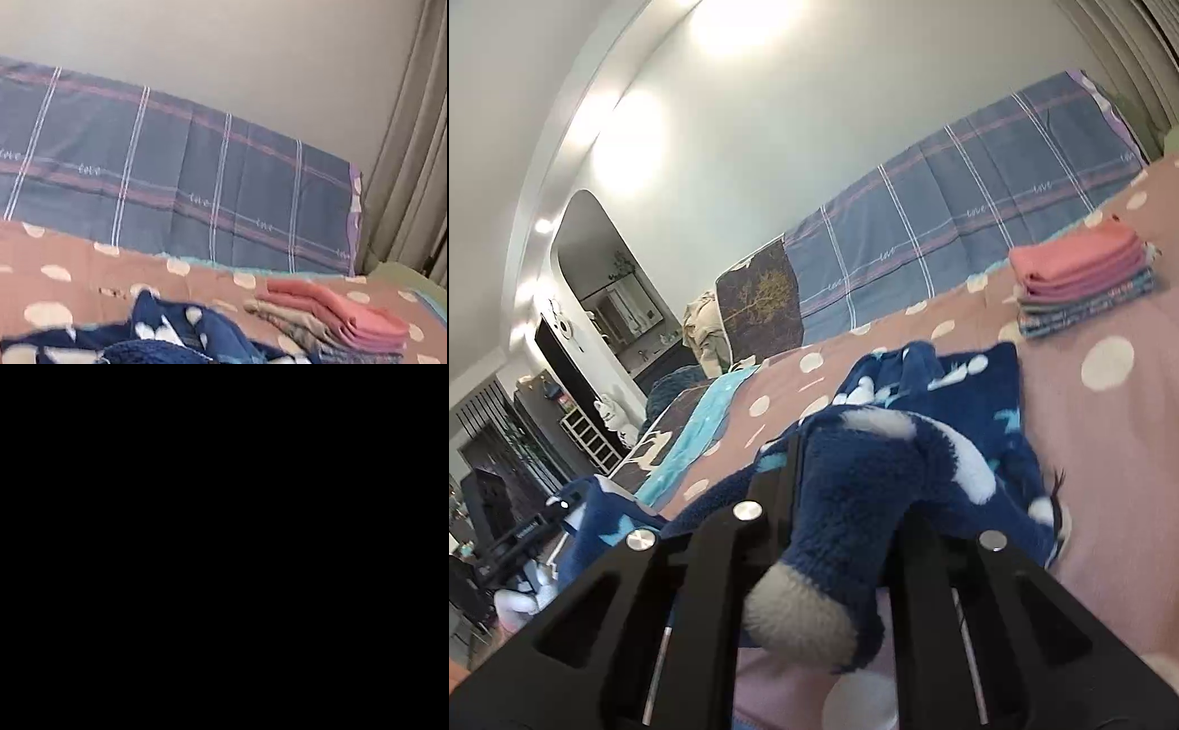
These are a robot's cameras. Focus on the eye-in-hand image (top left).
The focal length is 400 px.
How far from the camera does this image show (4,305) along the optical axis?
47.5cm

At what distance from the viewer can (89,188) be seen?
113.7 cm

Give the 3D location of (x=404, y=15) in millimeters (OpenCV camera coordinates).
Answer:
(907, -879, 1778)

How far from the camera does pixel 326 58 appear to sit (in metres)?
1.667

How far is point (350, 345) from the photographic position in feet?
2.013

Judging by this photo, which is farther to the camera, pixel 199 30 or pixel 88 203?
pixel 199 30

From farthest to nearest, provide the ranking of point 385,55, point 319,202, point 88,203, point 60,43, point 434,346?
point 385,55 > point 319,202 > point 60,43 > point 88,203 > point 434,346

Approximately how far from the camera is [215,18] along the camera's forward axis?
147.7 centimetres

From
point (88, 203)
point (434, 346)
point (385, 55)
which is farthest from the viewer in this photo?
point (385, 55)

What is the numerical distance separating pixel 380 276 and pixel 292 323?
0.912 metres

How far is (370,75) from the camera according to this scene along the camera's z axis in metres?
1.762

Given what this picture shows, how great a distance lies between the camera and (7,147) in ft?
3.554

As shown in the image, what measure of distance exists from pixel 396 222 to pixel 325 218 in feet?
1.405

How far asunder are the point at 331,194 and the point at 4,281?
1.271m

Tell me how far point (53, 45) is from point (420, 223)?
157.0 cm

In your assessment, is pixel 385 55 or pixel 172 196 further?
pixel 385 55

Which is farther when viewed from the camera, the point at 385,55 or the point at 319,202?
the point at 385,55

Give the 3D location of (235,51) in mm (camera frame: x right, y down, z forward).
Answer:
(54, -509, 1519)

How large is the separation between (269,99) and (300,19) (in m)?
0.393

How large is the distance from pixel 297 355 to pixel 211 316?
15.2 cm

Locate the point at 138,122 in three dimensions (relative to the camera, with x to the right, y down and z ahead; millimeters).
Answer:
(-269, -198, 1290)

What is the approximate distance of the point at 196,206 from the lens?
127.6 centimetres

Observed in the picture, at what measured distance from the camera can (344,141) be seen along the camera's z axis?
69.56 inches
